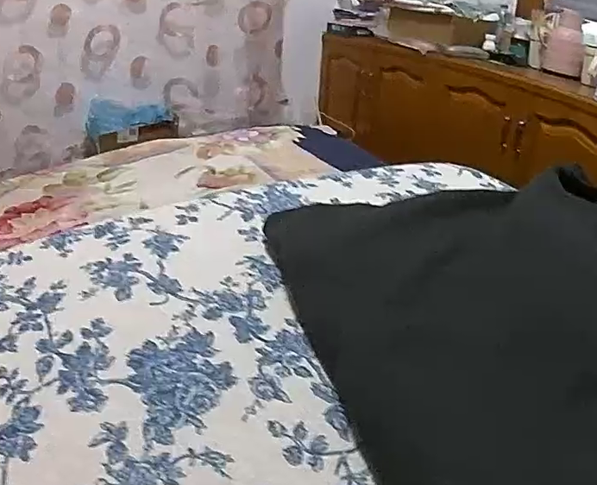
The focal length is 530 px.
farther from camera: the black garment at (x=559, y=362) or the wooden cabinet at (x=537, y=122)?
The wooden cabinet
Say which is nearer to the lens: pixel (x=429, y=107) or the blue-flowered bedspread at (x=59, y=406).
The blue-flowered bedspread at (x=59, y=406)
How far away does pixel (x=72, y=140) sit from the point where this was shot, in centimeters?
About 193.4cm
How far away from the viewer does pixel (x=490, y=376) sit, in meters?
About 0.212m
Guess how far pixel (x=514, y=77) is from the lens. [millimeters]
About 1437mm
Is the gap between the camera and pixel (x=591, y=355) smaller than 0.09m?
No
